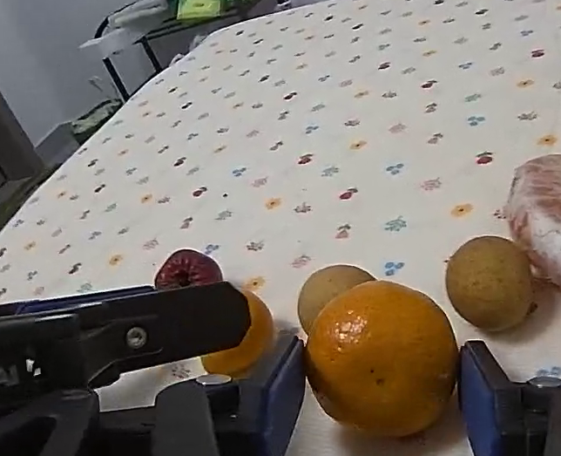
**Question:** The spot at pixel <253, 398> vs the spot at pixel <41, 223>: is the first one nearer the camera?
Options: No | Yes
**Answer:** Yes

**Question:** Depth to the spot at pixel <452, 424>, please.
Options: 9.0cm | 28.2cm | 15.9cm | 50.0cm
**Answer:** 15.9cm

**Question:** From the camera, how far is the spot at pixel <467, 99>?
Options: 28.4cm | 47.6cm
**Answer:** 28.4cm

